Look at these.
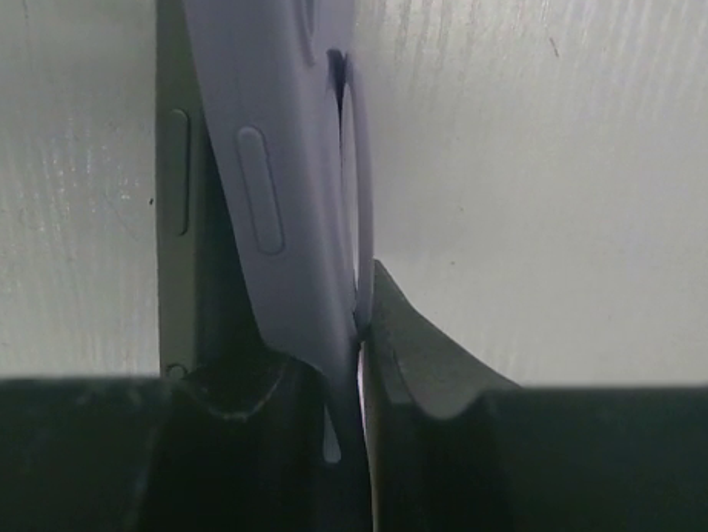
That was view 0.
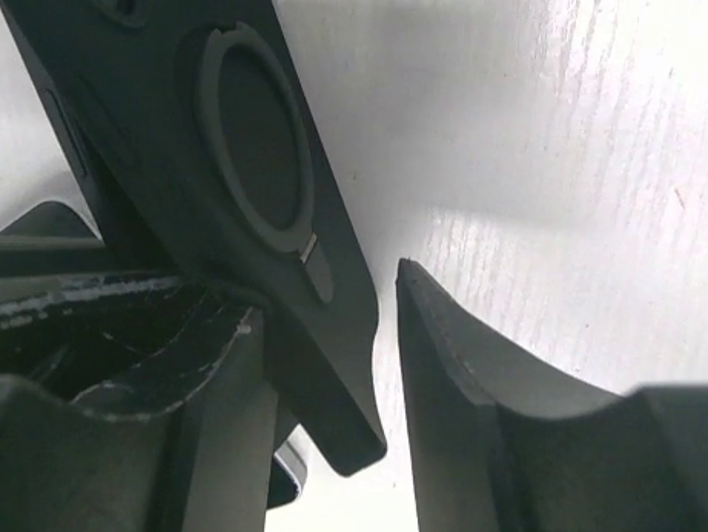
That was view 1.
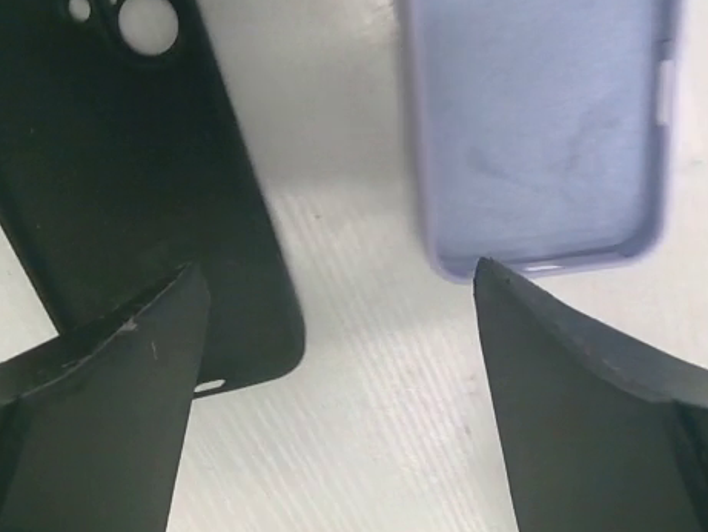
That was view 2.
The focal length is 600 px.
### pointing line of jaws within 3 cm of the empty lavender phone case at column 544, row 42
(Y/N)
N

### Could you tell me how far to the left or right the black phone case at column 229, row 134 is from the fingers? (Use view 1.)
2.4 cm to the left

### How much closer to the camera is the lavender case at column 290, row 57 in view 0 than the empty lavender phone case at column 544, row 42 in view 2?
9.8 cm

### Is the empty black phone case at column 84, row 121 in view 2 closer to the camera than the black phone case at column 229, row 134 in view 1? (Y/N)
N

